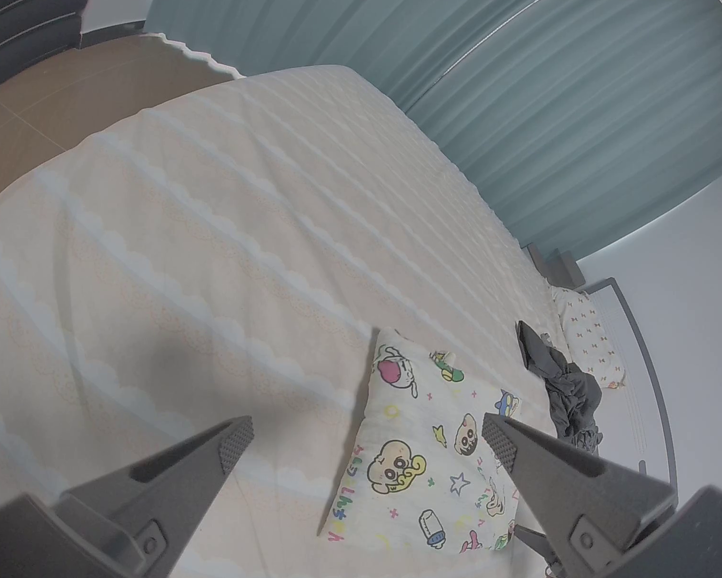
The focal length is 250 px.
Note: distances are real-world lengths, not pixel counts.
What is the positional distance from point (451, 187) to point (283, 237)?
708mm

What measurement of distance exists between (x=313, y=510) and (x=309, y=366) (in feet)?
0.378

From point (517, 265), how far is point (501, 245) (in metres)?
0.155

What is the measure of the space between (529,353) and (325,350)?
0.566 metres

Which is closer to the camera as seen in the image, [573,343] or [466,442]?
[466,442]

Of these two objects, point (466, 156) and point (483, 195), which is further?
point (483, 195)

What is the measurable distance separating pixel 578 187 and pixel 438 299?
1603 millimetres

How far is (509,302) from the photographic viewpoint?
25.29 inches

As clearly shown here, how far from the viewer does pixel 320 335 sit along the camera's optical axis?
0.225 m

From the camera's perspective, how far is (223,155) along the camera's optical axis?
0.798 ft

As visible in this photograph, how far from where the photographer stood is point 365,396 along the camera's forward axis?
0.733ft

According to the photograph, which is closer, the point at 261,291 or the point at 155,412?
the point at 155,412

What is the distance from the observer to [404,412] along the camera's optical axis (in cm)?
18.8

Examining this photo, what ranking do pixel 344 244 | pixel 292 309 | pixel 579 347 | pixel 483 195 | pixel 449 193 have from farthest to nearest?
pixel 483 195
pixel 579 347
pixel 449 193
pixel 344 244
pixel 292 309

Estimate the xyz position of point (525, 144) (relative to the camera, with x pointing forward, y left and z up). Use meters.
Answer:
(1.084, -0.893, 0.801)

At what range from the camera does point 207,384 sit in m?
0.145

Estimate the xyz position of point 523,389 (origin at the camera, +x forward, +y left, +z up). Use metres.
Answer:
(0.470, -0.369, -0.226)

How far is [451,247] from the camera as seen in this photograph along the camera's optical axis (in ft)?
1.713

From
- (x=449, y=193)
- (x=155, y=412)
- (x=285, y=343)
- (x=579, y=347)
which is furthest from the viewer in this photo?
(x=579, y=347)

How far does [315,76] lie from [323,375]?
74.2cm

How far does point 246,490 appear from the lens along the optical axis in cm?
12.4

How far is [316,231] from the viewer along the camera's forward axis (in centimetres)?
28.3

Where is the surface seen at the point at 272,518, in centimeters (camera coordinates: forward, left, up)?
(12.2, 6.1, -15.4)
